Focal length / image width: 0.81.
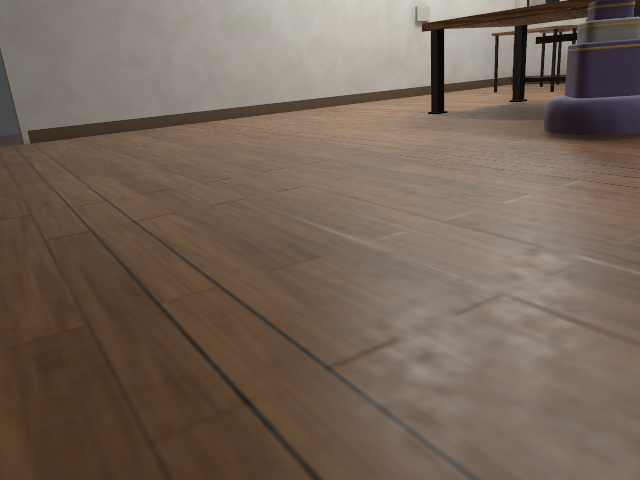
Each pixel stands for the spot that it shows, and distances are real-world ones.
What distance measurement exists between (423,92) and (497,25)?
2.566 metres

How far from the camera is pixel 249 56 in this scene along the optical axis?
5738 mm

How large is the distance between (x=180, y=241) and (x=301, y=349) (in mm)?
772

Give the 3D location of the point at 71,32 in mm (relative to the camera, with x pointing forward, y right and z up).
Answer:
(4770, -2267, 1893)

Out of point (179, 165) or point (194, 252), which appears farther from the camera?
point (179, 165)

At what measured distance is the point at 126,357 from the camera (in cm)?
90.7

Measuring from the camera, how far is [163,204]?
2.015 m

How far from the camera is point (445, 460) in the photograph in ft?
2.026

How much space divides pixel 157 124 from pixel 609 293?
5.063m

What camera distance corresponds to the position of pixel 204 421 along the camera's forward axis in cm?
72.2

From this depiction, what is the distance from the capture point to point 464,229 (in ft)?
4.735

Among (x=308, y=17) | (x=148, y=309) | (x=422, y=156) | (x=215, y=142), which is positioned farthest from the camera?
(x=308, y=17)

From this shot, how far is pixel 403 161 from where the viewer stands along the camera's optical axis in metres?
2.506

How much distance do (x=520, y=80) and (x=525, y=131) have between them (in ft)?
7.295

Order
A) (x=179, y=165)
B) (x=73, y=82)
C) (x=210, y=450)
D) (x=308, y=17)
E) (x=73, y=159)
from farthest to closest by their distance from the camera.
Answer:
(x=308, y=17)
(x=73, y=82)
(x=73, y=159)
(x=179, y=165)
(x=210, y=450)

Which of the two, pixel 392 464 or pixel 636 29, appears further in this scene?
pixel 636 29

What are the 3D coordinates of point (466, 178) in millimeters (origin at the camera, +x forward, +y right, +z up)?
(2051, 575, 241)

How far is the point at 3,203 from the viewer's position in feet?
7.432

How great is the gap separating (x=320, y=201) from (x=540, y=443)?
4.346ft

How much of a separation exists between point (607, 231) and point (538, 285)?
42.0 centimetres

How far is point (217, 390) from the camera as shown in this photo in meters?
0.791

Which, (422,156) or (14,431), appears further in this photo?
(422,156)

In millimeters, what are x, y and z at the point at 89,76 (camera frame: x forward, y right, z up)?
(4929, -2173, 1542)
